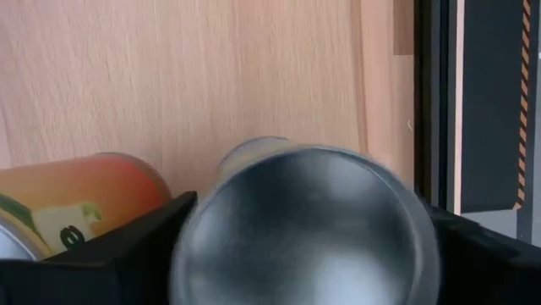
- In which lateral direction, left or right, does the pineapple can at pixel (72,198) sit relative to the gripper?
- left
